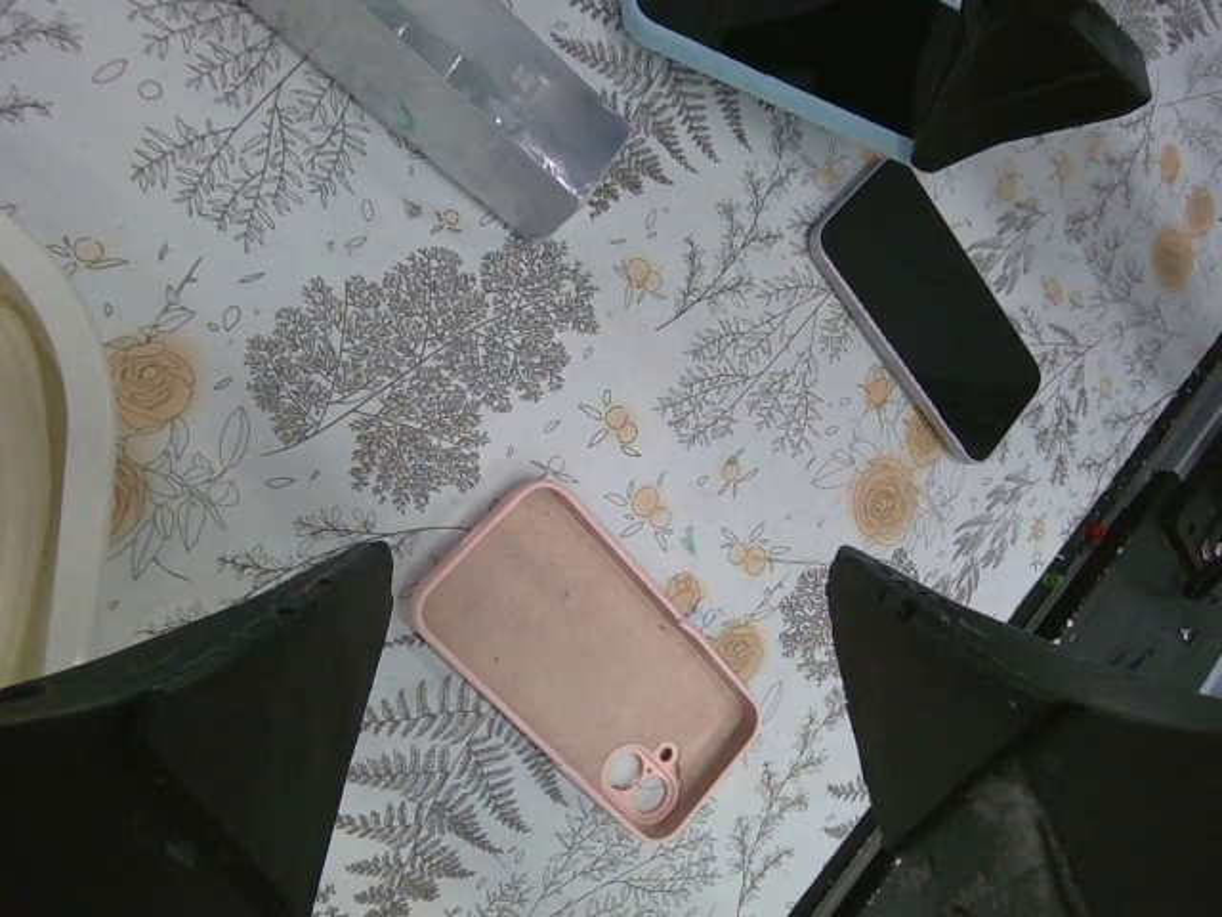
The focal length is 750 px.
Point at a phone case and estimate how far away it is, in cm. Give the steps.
Location: (545, 616)
Edge pixels: (525, 731), (663, 594)
Span in the image = √((663 − 525)² + (731 − 594)²) = 194 px
Physical span ≈ 7.6 cm
Distance = focal length × physical span / span in the image = 750 × 7.6 / 194 = 29.4 cm
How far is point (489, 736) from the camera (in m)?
0.286
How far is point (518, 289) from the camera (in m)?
0.285
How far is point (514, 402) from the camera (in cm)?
28.6
